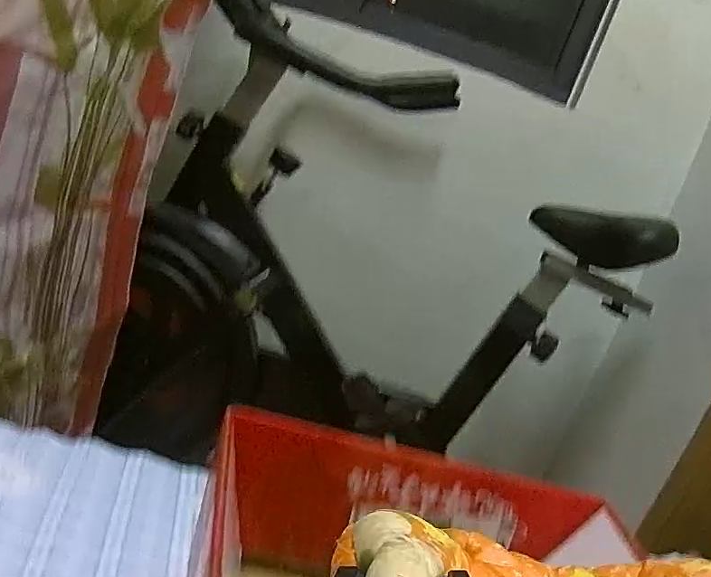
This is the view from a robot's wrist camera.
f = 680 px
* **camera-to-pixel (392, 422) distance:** 0.96 m
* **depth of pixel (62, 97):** 0.70 m
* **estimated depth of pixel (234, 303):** 1.12 m
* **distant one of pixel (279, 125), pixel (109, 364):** pixel (279, 125)
